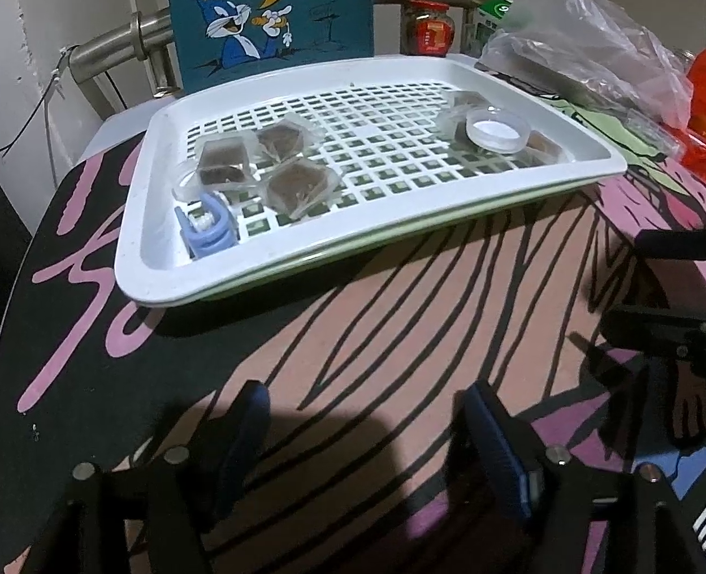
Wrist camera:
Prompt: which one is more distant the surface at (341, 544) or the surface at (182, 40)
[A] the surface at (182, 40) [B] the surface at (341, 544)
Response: A

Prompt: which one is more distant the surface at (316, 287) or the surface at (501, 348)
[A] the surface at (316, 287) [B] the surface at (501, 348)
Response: A

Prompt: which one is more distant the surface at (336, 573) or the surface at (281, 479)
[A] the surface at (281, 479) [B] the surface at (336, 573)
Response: A

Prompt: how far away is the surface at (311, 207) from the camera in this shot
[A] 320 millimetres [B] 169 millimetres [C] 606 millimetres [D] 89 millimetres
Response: B

